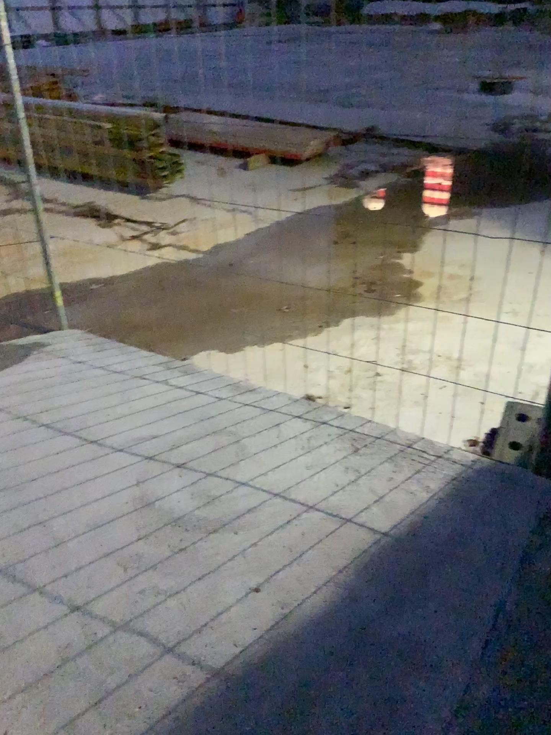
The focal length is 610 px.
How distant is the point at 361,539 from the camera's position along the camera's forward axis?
188 centimetres

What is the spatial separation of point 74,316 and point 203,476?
2.05m

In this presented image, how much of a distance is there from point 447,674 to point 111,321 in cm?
291

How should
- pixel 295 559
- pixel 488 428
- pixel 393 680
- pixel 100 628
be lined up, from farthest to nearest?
pixel 488 428 → pixel 295 559 → pixel 100 628 → pixel 393 680

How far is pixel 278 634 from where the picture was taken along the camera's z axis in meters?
1.61

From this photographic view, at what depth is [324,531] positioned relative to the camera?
1.93m

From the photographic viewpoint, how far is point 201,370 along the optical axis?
293 centimetres

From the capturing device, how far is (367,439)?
232 cm

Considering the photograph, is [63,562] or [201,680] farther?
[63,562]

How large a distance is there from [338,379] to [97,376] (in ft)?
3.98

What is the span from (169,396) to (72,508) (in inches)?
28.0

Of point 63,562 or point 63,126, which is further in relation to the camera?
point 63,126

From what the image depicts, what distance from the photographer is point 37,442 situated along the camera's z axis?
2455 mm

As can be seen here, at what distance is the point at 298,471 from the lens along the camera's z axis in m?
2.19

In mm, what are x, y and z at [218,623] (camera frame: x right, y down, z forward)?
(-153, 716, 1657)

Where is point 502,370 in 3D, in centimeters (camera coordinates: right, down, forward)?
(120, 6, 320)

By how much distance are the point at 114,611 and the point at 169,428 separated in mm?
870

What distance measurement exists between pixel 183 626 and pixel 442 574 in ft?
2.43

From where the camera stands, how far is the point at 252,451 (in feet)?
7.56

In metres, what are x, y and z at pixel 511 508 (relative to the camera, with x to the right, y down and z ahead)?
(0.76, 0.48, 1.97)

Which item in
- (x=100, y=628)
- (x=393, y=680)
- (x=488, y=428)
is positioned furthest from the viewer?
(x=488, y=428)

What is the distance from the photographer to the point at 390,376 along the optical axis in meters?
3.19
